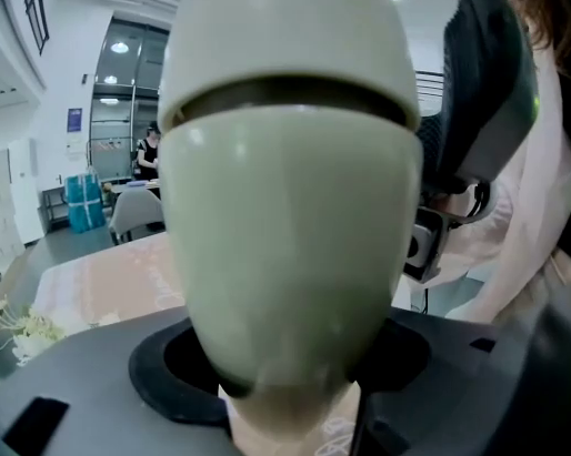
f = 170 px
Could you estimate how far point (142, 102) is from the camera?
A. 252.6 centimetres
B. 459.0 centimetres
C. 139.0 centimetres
A
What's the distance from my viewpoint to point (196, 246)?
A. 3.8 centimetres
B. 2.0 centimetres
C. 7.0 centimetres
C
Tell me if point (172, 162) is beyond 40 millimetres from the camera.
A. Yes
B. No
A
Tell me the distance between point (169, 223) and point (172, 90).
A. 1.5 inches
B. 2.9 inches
B
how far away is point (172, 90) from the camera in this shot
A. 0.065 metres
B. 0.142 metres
A
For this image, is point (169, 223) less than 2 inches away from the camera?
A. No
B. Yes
A
